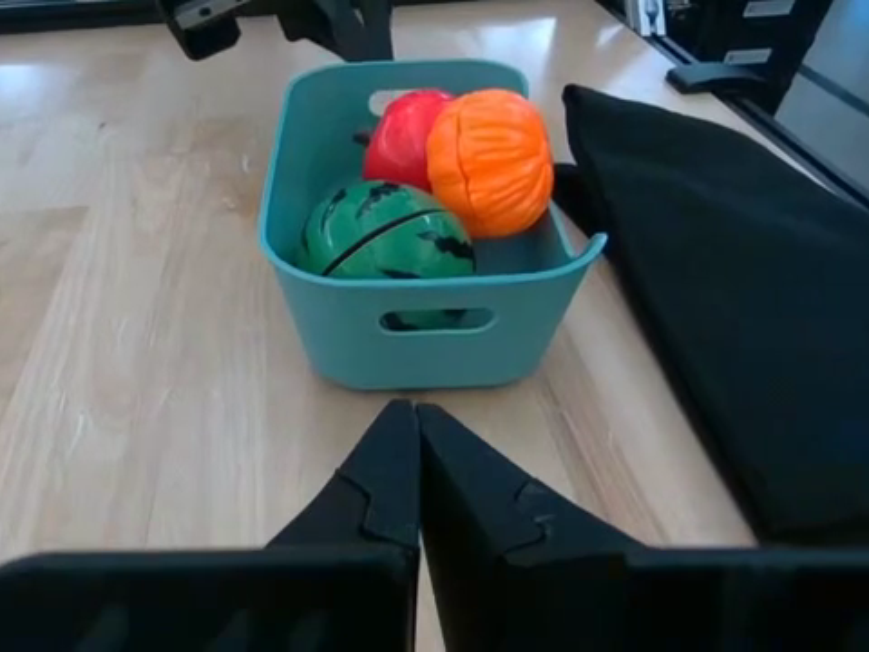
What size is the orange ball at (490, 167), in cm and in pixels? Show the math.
Actual size ≈ 5.1 cm
Endpoints: (490, 89), (490, 236)
Apparent size = 236 - 89 = 147 px
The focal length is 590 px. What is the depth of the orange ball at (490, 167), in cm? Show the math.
Depth = focal length · actual size / apparent size = 590 · 5.1 / 147 = 20.5 cm
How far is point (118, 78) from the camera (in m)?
0.419
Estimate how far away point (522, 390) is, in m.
0.207
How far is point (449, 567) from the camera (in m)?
0.080
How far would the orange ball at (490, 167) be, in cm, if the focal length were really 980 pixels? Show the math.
Depth = focal length · actual size / apparent size = 980 · 5.1 / 147 = 34.0 cm
